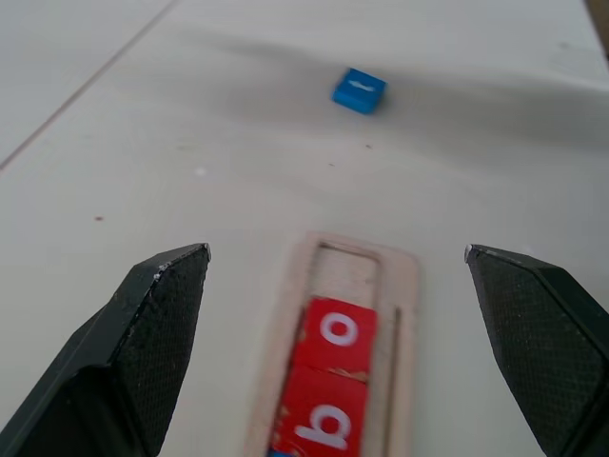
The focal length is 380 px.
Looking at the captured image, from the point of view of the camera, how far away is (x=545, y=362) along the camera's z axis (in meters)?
0.070

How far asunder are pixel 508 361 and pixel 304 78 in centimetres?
23.5

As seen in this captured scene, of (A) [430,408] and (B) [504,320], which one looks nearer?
(B) [504,320]

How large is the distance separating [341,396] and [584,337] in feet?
0.323

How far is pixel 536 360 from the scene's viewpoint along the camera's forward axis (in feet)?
0.239

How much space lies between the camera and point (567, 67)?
0.316 meters

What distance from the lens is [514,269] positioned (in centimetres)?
8.1

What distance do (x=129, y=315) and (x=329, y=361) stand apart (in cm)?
10.2

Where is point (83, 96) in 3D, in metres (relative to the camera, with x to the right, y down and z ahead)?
(-0.140, -0.084, 0.235)

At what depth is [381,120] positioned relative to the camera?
0.251 metres

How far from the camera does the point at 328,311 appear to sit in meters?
0.164

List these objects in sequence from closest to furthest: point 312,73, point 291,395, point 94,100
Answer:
point 291,395 → point 94,100 → point 312,73

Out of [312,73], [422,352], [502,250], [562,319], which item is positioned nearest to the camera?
[562,319]

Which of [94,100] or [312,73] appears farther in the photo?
[312,73]

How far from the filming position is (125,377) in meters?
0.059

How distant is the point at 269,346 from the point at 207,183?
9.7 cm

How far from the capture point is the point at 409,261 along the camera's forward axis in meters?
0.187

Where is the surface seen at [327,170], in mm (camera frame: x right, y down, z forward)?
(14, -34, 221)

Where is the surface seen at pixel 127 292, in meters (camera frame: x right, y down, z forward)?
(-0.033, 0.012, 0.069)

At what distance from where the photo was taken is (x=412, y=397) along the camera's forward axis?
0.152 metres

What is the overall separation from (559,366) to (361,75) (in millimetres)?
241

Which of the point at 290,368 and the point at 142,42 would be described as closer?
the point at 290,368

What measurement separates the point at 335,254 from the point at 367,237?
0.83 inches
